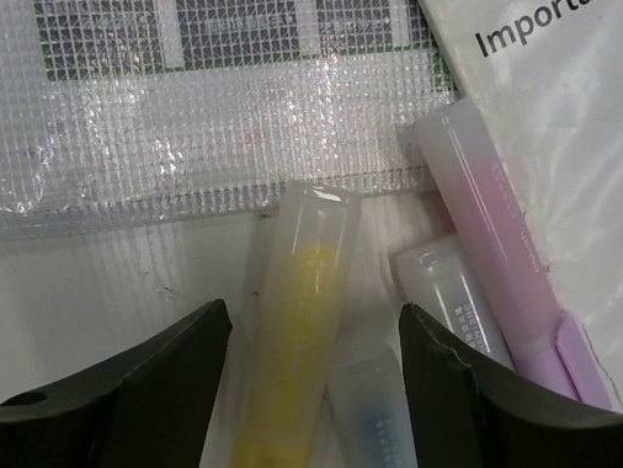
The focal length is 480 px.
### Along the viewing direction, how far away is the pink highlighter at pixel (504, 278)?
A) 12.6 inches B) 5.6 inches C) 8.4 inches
B

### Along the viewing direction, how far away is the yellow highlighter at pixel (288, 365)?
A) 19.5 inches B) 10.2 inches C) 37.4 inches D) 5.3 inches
D

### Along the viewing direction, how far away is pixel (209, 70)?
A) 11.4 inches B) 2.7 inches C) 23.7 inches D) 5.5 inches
D

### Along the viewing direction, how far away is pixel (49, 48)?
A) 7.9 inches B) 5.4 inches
B

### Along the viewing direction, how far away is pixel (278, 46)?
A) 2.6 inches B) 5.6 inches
B

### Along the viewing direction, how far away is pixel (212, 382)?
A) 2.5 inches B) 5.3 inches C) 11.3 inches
B

